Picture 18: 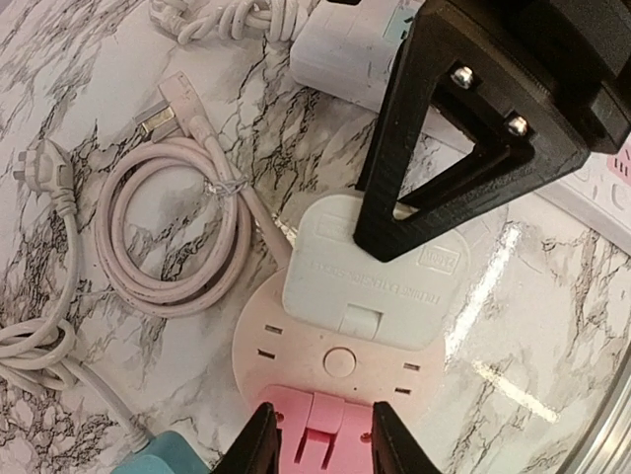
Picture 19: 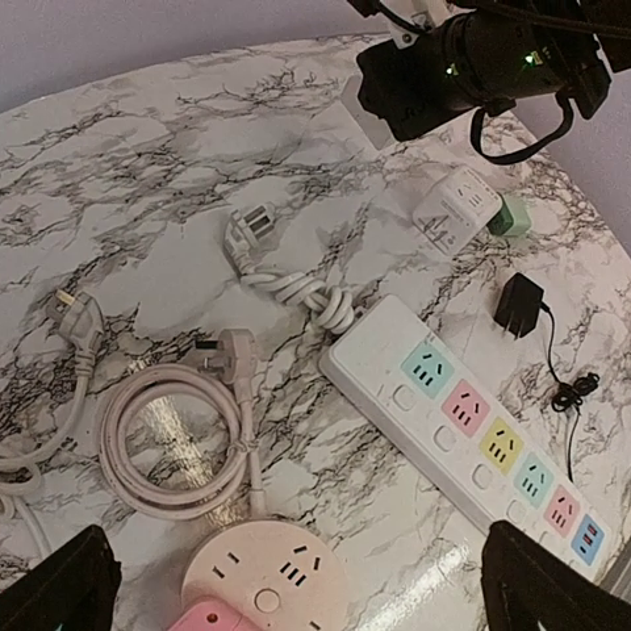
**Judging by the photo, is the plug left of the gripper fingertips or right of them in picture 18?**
left

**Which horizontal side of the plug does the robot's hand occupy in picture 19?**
right

